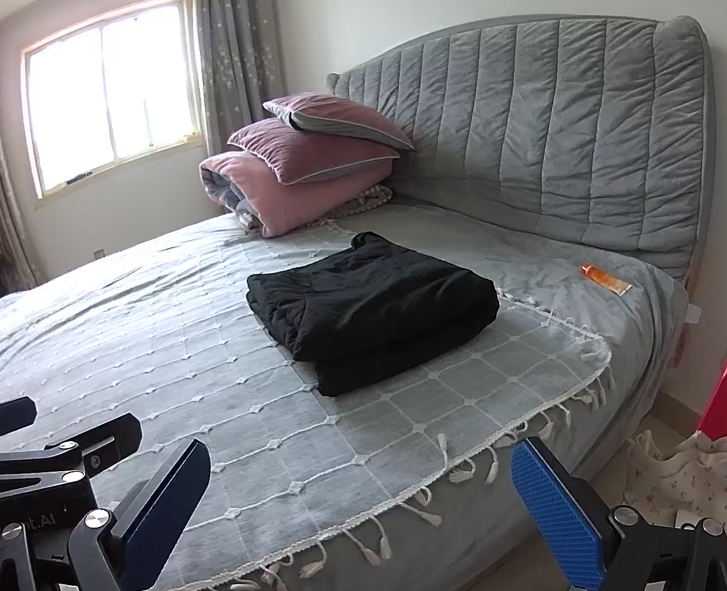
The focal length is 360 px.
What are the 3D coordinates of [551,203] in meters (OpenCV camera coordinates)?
(0.479, -0.248, 0.829)

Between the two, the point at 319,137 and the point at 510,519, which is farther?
the point at 319,137

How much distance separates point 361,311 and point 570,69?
779 mm

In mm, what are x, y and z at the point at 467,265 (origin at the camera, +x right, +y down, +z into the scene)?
(231, -69, 790)

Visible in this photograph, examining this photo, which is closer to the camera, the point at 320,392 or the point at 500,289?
the point at 320,392

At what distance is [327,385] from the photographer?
17.77 inches

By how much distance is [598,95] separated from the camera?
0.611m

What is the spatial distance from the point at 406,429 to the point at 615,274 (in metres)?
0.602

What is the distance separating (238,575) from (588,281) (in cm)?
76.6

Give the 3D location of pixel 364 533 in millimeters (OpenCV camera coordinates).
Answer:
(1, 218, 284)

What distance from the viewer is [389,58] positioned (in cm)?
121.8

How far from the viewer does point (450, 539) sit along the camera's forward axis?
300 mm

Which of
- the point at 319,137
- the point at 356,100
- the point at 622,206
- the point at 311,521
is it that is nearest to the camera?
the point at 311,521

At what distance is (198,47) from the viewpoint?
189.7 cm

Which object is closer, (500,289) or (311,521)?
(311,521)

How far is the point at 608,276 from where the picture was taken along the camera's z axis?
0.640m

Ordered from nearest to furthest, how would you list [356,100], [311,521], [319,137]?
[311,521] < [319,137] < [356,100]

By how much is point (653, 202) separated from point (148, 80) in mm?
2978

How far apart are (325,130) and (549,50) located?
27.94 inches

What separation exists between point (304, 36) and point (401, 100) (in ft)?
4.262

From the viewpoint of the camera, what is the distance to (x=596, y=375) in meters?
0.420

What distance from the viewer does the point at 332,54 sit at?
5.654 ft

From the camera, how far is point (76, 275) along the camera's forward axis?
4.160 feet
